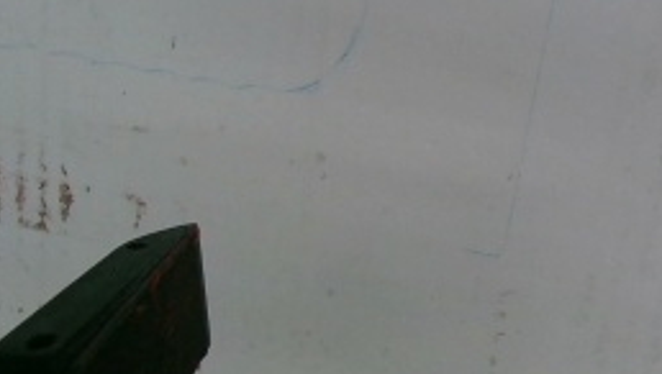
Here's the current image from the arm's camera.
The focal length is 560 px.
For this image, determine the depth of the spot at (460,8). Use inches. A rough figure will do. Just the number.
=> 9
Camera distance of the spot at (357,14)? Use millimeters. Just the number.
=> 228
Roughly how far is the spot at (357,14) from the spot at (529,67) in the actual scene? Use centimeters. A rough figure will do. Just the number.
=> 7
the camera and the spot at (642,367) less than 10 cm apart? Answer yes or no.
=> No.
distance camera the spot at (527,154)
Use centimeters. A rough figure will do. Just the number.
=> 22
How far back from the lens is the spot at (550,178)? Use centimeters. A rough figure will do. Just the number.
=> 22
